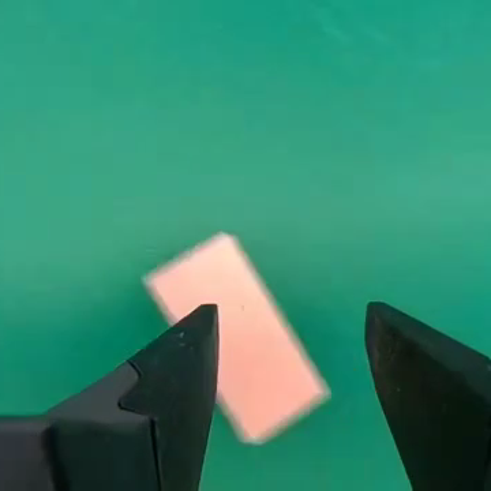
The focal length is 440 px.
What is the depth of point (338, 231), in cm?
16.8
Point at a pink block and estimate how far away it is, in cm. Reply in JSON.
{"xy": [237, 334], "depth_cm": 14.3}
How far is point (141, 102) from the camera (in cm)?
15.5
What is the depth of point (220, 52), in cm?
16.2
